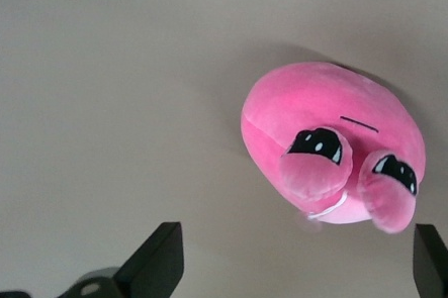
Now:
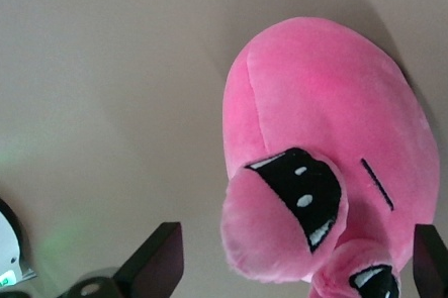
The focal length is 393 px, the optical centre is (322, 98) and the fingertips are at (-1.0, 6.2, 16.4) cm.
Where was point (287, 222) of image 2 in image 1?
[315, 158]
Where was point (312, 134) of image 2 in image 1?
[305, 122]
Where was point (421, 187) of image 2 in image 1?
[387, 111]
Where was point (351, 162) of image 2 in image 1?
[335, 121]
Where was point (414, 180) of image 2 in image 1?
[379, 110]
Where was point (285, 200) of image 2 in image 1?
[308, 152]
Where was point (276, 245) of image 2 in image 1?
[317, 171]
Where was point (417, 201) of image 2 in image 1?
[391, 120]
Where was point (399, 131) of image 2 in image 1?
[350, 90]
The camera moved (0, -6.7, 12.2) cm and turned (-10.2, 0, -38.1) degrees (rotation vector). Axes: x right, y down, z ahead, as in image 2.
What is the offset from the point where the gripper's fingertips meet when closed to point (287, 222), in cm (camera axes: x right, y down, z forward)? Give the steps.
In image 1: (315, 158)
Lens distortion: small
Without the rotation = (315, 158) rotated by (10.2, 0, 38.1) degrees = (302, 76)
Parallax in y = 76 - 222 = -146 px
Pixels from centre = 76 - 98 = -22 px
Depth = (focal length · move down - pixels from centre · move ahead) / parallax = (393 · (-6.7) - (-22) · 12.2) / (-146) = (-2633.1 - (-268.4)) / (-146) = -2364.7 / (-146) = 16.2 cm
Right of the camera = (x - centre x) · depth / focal length = (287 - 322) · 16.2 / 393 = -1.4 cm
Down from the camera = (y - centre y) · depth / focal length = (222 - 98) · 16.2 / 393 = 5.1 cm
From the fingertips = (right, down, depth) - fingertips = (-1.4, 5.1, 16.2) - (-1.0, 6.2, 16.4) = (-0.4, -1.1, -0.2) cm
Would the fingertips close on that exact spot? maybe
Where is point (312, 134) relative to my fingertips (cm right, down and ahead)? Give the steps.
In image 1: (305, 122)
Lens distortion: small
Without the rotation = (305, 122) rotated by (10.2, 0, 38.1) degrees = (316, 41)
Parallax in y = 41 - 134 = -93 px
Pixels from centre = 41 - 98 = -57 px
Depth = (focal length · move down - pixels from centre · move ahead) / parallax = (393 · (-6.7) - (-57) · 12.2) / (-93) = (-2633.1 - (-695.4)) / (-93) = -1937.7 / (-93) = 20.8 cm
Right of the camera = (x - centre x) · depth / focal length = (312 - 322) · 20.8 / 393 = -0.5 cm
Down from the camera = (y - centre y) · depth / focal length = (134 - 98) · 20.8 / 393 = 1.9 cm
From the fingertips = (right, down, depth) - fingertips = (-0.5, 1.9, 20.8) - (-1.0, 6.2, 16.4) = (0.5, -4.3, 4.4) cm
Would the fingertips close on that exact spot? no
